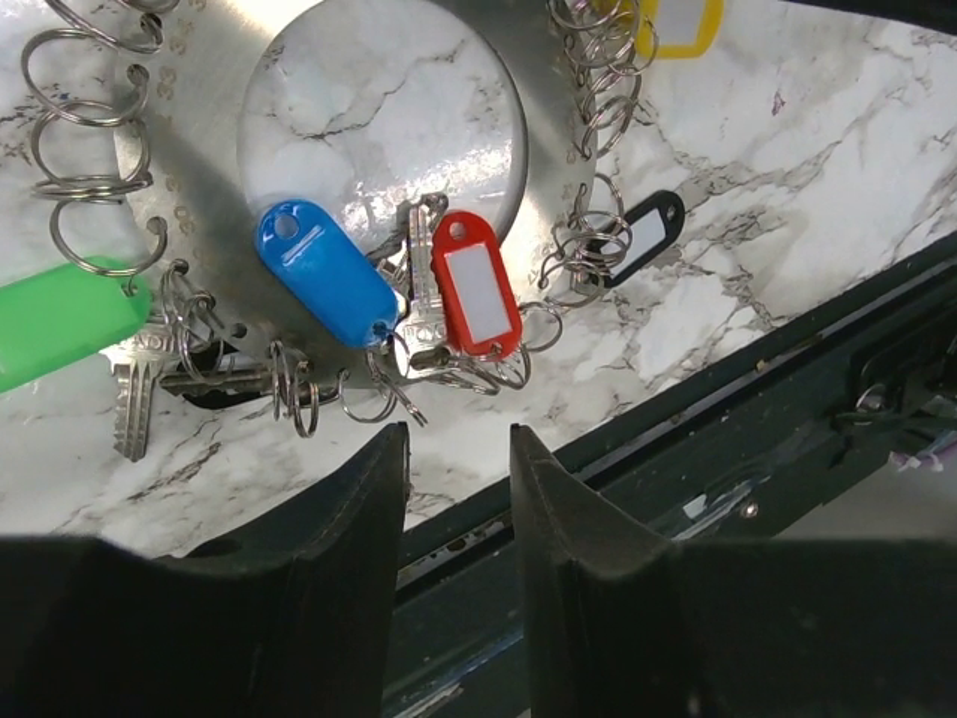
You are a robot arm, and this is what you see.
Is it wrong to say the red tag at [483, 317] isn't to the left of the stray key at [141, 358]?
Answer: No
If every pixel's x is replaced by the image width minus x, which side of the red tag at [483, 317] does the green tag at [65, 313] land on, right or left?
Answer: Right
If you stood facing the lens, would the stray key at [141, 358] be on your right compared to the blue-tagged key at [304, 247]?
Answer: Yes
